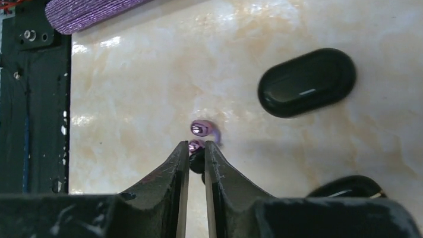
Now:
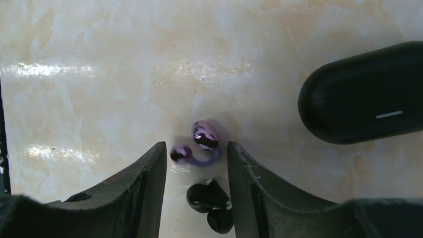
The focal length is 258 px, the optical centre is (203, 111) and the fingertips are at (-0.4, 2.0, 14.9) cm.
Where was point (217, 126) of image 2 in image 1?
[209, 117]
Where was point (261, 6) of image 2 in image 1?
[234, 37]
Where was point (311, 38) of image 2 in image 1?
[266, 54]
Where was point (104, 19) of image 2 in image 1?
[139, 53]
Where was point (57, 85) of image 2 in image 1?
[106, 98]
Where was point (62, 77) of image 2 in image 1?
[110, 92]
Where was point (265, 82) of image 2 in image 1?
[239, 84]
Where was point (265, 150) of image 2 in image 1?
[242, 130]
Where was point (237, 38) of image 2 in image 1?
[221, 58]
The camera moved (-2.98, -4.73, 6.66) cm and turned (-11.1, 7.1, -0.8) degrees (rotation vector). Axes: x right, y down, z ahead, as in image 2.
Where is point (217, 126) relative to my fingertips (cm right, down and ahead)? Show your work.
Match in image 1: (209, 117)
Lens distortion: small
With the camera's turn undone = (209, 117) rotated by (11.1, -7.1, 0.8) degrees = (177, 66)
Disparity in y = 66 − 126 = -60 px
Pixels from centre = 66 − 111 = -45 px
Depth = (focal length × move down − pixels from centre × move ahead) ÷ disparity = (258 × (-4.73) − (-45) × 6.66) ÷ (-60) = (-1220.34 − (-299.7)) ÷ (-60) = -920.64 ÷ (-60) = 15.3 cm
Right of the camera = (x − centre x) × depth ÷ focal length = (217 − 203) × 15.3 ÷ 258 = 0.8 cm
Down from the camera = (y − centre y) × depth ÷ focal length = (126 − 111) × 15.3 ÷ 258 = 0.9 cm
From the fingertips = (right, down, depth) − fingertips = (0.8, 0.9, 15.3) − (-0.4, 2.0, 14.9) = (1.2, -1.1, 0.4) cm
Between the fingers? maybe
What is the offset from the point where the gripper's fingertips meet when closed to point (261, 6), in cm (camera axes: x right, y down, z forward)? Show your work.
Match in image 1: (234, 37)
Lens distortion: small
With the camera's turn undone = (234, 37) rotated by (11.1, -7.1, 0.8) degrees = (204, -20)
Disparity in x = 204 − 261 = -57 px
Pixels from centre = 204 − 203 = 1 px
Depth = (focal length × move right − pixels from centre × move ahead) ÷ disparity = (258 × (-2.98) − 1 × 6.66) ÷ (-57) = (-768.84 − 6.66) ÷ (-57) = -775.5 ÷ (-57) = 13.6 cm
Right of the camera = (x − centre x) × depth ÷ focal length = (261 − 203) × 13.6 ÷ 258 = 3.1 cm
Down from the camera = (y − centre y) × depth ÷ focal length = (6 − 111) × 13.6 ÷ 258 = -5.5 cm
From the fingertips = (right, down, depth) − fingertips = (3.1, -5.5, 13.6) − (-0.4, 2.0, 14.9) = (3.5, -7.5, -1.3) cm
Between the fingers? no
